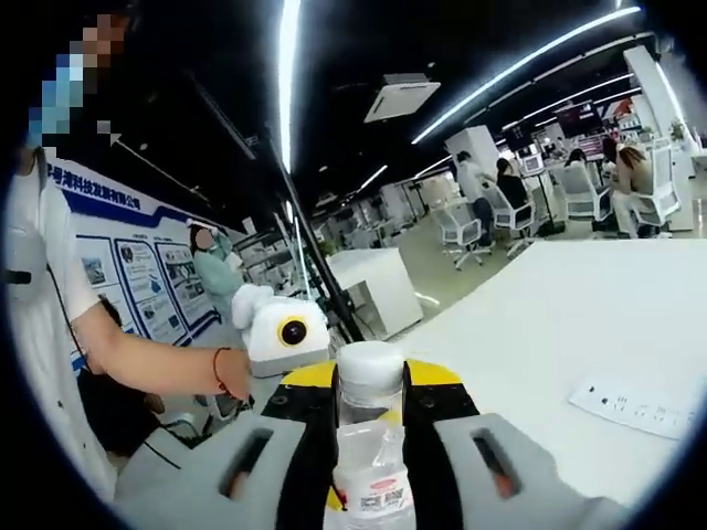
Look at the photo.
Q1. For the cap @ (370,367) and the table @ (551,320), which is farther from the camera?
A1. the table

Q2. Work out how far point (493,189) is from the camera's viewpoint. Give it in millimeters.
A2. around 2426 millimeters

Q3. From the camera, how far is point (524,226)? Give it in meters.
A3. around 2.275 meters

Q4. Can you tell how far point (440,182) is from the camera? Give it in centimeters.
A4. around 503.0 centimeters

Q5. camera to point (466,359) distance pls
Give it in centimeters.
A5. around 40.8 centimeters

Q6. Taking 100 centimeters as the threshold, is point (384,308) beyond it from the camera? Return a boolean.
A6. true

